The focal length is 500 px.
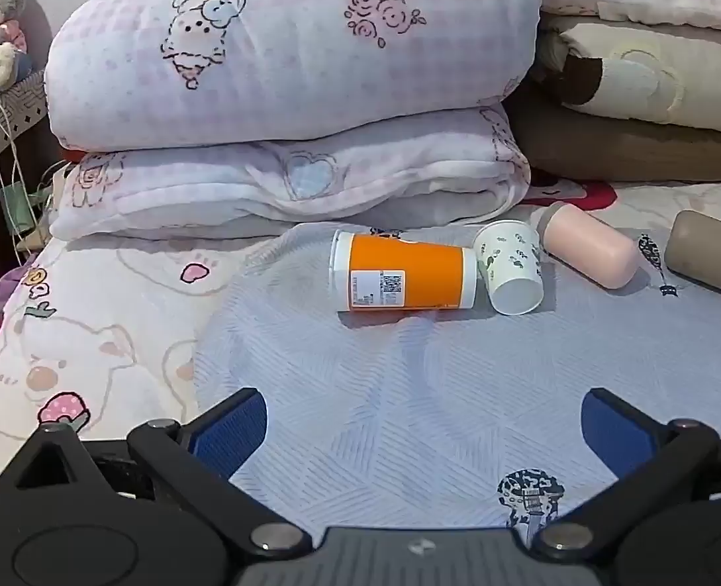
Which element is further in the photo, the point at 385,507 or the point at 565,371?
the point at 565,371

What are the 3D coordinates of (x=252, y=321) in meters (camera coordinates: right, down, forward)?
(-0.111, 0.029, 0.501)

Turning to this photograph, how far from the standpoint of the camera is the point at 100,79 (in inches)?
19.17

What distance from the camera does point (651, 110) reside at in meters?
0.605

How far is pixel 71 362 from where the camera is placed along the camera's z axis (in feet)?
1.582

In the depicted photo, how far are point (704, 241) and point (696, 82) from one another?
0.990 feet

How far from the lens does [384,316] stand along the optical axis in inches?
19.36

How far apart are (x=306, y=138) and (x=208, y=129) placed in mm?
124

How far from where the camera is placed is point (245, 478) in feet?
1.181

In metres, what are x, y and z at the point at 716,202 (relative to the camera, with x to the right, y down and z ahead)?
(0.571, -0.145, 0.637)

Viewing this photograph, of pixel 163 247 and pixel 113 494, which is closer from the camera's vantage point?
pixel 113 494

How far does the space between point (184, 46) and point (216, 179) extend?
0.169m

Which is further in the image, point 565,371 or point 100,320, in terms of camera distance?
point 100,320

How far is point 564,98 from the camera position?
0.634m

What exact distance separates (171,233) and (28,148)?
805 millimetres

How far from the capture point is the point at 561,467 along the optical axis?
344 millimetres

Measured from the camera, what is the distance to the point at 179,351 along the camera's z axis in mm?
490

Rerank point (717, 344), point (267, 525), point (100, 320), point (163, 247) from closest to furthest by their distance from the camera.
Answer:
point (267, 525) < point (717, 344) < point (100, 320) < point (163, 247)

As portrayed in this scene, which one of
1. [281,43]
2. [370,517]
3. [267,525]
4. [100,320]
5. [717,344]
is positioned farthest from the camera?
[100,320]

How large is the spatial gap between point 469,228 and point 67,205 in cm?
54.1

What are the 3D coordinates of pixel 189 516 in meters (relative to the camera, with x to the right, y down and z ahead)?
(-0.027, 0.034, 0.067)

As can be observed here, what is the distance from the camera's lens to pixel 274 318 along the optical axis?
19.87 inches

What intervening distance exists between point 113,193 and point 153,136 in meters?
0.095
